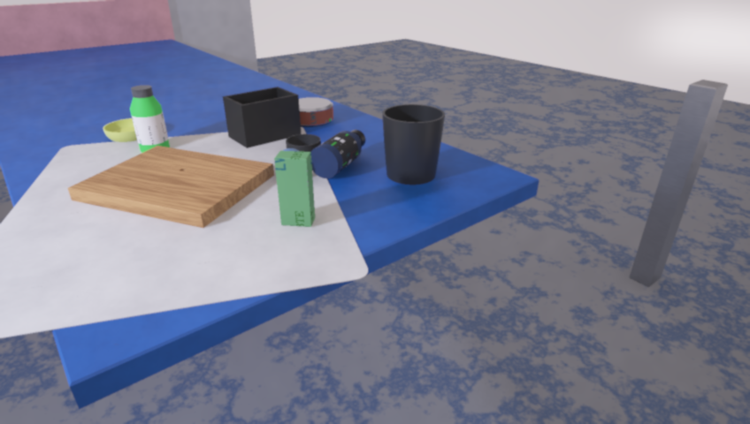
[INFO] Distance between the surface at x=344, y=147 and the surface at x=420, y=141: 0.12 m
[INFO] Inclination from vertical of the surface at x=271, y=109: 0°
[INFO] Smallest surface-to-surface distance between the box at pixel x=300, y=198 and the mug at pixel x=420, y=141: 0.14 m
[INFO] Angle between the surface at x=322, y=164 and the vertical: 0°
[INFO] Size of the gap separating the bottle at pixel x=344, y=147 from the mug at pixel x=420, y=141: 0.05 m
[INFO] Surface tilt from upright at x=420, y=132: 4°
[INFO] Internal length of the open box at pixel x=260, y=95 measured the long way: 0.10 m
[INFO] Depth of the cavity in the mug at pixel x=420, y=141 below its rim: 0.09 m
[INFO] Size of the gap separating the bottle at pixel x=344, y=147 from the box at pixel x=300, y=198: 0.11 m
